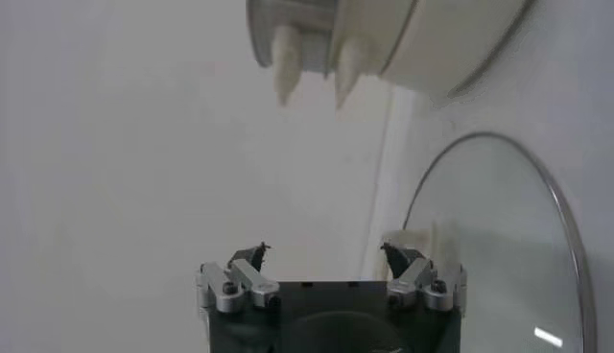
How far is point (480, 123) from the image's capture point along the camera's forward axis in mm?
288

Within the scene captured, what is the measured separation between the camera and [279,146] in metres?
0.636

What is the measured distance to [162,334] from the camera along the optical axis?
24.07 inches

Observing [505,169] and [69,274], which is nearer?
[505,169]

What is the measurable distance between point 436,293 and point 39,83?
77.4cm

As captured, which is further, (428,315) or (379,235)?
(379,235)

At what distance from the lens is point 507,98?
253mm

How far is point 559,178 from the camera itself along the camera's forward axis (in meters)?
0.188

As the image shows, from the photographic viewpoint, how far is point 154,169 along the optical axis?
615 millimetres

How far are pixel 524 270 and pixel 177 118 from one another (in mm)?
605

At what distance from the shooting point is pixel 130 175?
611 mm

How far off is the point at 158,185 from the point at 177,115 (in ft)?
0.467

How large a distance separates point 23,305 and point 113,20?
0.572m

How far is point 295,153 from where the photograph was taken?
0.638m

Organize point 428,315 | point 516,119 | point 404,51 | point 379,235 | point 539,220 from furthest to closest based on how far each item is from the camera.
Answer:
point 379,235 > point 404,51 > point 516,119 > point 539,220 > point 428,315

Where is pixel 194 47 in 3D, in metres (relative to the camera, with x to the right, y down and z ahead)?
(-0.229, -0.260, 0.628)

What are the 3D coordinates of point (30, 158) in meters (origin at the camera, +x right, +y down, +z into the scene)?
(-0.532, -0.036, 0.596)

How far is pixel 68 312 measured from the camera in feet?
1.958

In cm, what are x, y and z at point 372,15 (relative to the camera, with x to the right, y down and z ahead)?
(5.2, -13.0, 25.2)

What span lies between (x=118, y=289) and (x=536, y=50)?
72.3cm

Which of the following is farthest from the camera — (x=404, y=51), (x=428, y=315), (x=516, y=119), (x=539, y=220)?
(x=404, y=51)

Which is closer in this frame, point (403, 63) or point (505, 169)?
point (505, 169)

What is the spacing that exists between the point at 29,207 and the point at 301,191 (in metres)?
0.521
